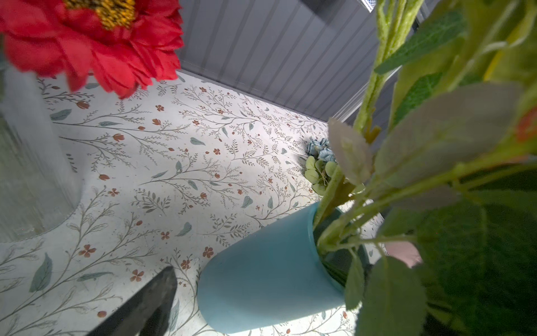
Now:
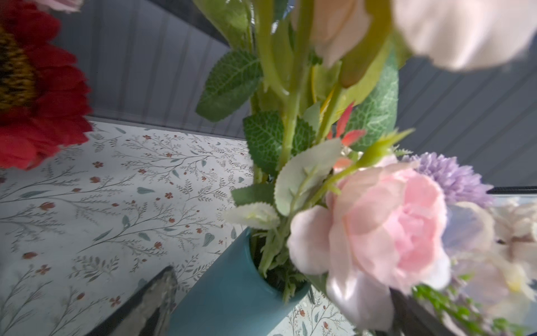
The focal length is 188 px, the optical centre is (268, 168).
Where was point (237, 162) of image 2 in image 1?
[283, 132]
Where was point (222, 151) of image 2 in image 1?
[269, 118]
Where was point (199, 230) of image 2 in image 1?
[240, 191]
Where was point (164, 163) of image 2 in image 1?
[215, 119]
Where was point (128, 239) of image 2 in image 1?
[179, 184]
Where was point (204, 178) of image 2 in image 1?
[249, 142]
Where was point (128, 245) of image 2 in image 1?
[179, 189]
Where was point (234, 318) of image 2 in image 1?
[281, 293]
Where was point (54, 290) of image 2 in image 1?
[121, 212]
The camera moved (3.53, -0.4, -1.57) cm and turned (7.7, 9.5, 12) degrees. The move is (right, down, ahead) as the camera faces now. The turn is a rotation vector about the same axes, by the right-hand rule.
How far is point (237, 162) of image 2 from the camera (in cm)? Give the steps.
Match in image 1: (283, 132)
Lens distortion: small
Corrected for the turn = (283, 132) rotated by (-7.7, -9.5, -12) degrees = (247, 158)
Shift in x = 247 − 237 = 10 px
Pixels from centre = 247 − 268 = -21 px
Depth = (focal length × move right − pixels from centre × move ahead) ÷ shift = (188 × 3.53 − (-21) × (-1.57)) ÷ 10 = (663.64 − 32.97) ÷ 10 = 630.67 ÷ 10 = 63.1 cm
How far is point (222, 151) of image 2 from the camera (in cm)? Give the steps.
Match in image 1: (269, 118)
Lens distortion: small
Corrected for the turn = (269, 118) rotated by (-7.7, -9.5, -12) degrees = (230, 148)
Shift in x = 230 − 222 = 8 px, too small to triangulate
Depth ≈ 64.1 cm
